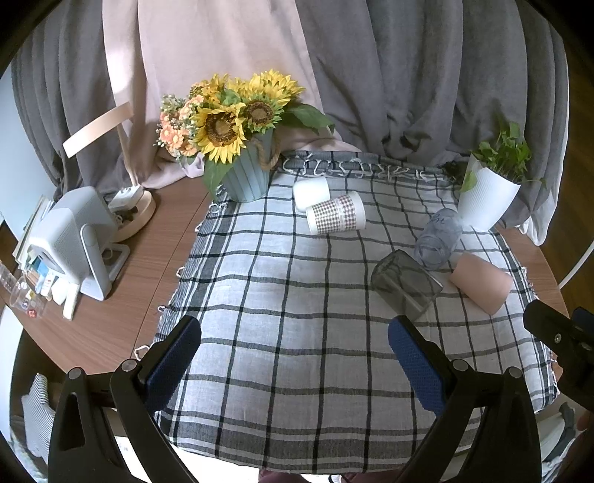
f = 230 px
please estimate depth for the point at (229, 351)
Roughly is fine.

Roughly 28 centimeters.

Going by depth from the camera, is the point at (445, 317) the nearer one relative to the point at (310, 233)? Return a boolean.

True

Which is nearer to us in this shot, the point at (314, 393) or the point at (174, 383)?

The point at (174, 383).

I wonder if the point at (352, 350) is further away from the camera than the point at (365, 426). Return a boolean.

True

